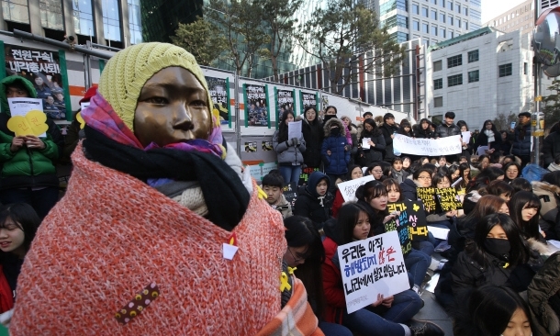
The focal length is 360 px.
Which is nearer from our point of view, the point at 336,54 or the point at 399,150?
the point at 399,150

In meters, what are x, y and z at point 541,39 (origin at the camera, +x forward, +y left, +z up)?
(6.39, -4.59, 2.27)

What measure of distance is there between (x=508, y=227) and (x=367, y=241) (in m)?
1.17

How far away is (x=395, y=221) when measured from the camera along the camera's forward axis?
4.36m

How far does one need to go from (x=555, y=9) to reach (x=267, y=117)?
214 inches

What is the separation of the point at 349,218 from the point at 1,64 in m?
3.80

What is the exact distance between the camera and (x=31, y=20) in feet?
65.8

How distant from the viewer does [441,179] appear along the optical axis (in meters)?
6.15

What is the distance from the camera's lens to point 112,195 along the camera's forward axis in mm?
853

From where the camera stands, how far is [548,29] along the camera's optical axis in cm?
627

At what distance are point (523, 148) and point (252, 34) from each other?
45.5 ft

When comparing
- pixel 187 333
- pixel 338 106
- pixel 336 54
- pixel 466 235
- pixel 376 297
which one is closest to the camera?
pixel 187 333

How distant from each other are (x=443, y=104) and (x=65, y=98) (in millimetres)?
51910

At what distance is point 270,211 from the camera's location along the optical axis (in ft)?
3.69

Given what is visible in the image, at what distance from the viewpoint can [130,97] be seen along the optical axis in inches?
38.6

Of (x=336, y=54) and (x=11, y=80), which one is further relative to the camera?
(x=336, y=54)

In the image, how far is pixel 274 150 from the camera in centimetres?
724

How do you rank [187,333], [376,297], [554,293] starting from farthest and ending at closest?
[376,297] > [554,293] > [187,333]

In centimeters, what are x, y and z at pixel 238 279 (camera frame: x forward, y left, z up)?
(90, 10, -28)

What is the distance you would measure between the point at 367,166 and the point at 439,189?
5.69 ft

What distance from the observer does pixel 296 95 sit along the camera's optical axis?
788 centimetres

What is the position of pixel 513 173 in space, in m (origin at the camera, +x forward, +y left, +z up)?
(6.46, -4.15, -0.09)
